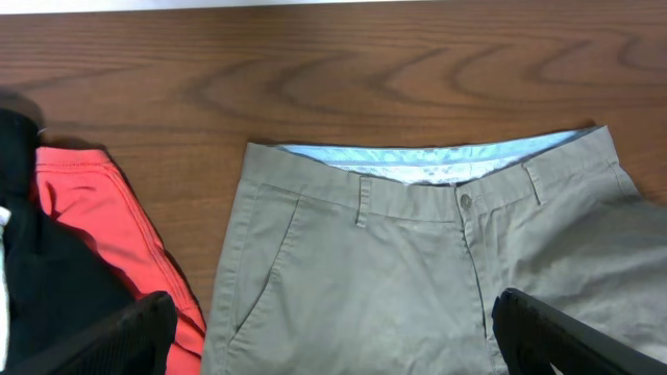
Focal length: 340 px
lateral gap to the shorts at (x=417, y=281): right by 8.4 centimetres
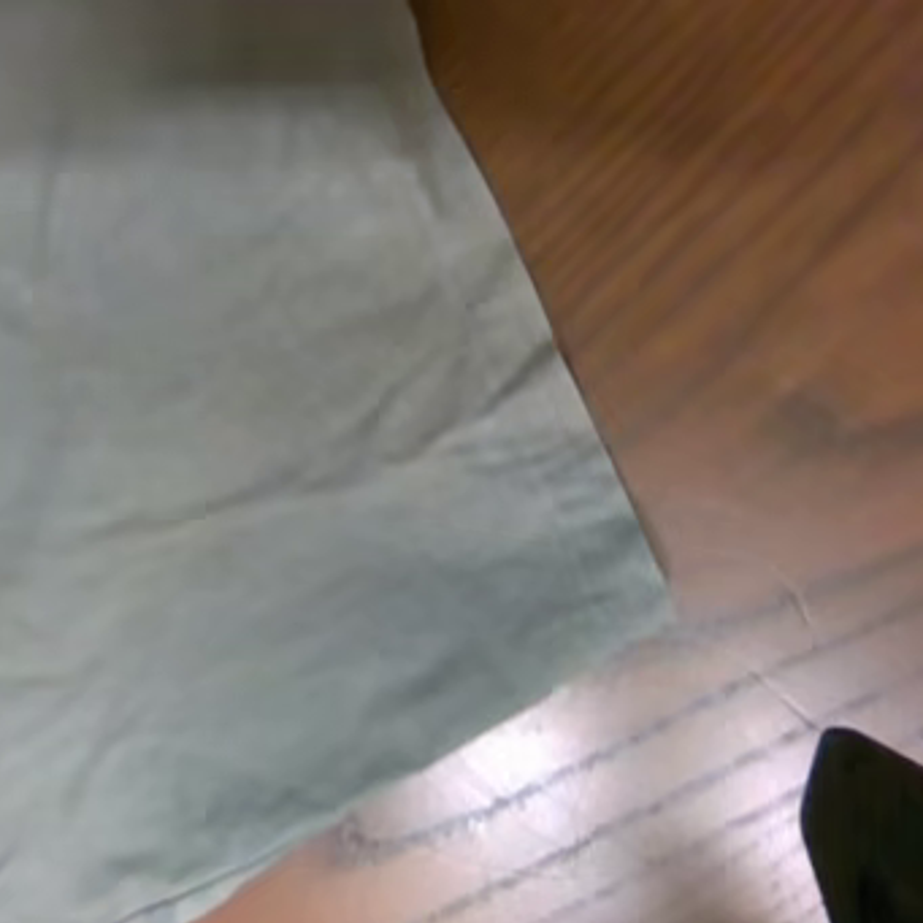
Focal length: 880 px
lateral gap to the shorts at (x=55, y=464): left by 8.9 centimetres
